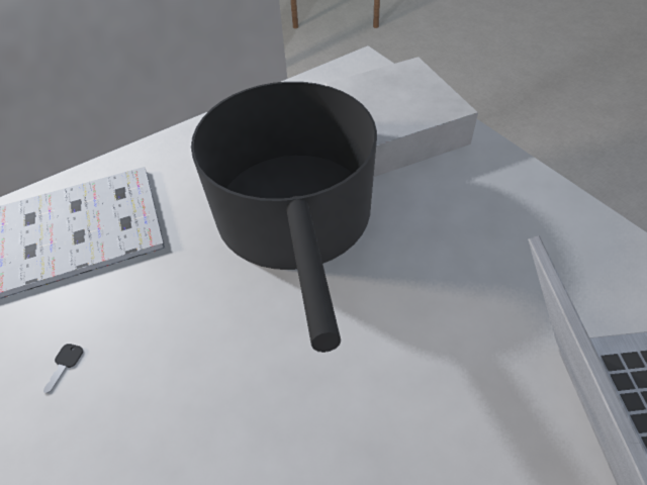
From the viewpoint, the box near x=410, y=113 is farther than point x=572, y=294 by approximately 12 cm.
From the viewpoint, the pot near x=289, y=162 is farther than the key near x=64, y=362 by approximately 17 cm.
From the viewpoint, point x=507, y=84 is farther than point x=373, y=158 by approximately 150 cm.
From the viewpoint, point x=47, y=101 is farther than point x=115, y=190 by approximately 29 cm.
Along the camera's viewing axis, point x=211, y=254 is 59 cm out.
Measured in 3D, the distance from the box near x=410, y=113 to point x=507, y=84 is 158 cm.
Point x=410, y=149 sits 65 cm from the camera.
